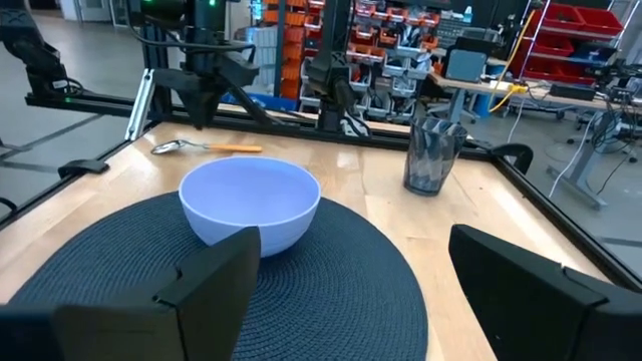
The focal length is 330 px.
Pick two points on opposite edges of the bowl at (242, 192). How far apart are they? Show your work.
Real size: about 14.3 cm
Edge pixels: (180, 189), (312, 216)
Apparent size = sqrt((312 - 180)^2 + (216 - 189)^2) = 135 px
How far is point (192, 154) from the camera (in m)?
0.570
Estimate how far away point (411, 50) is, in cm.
207.2
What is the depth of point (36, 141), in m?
2.256
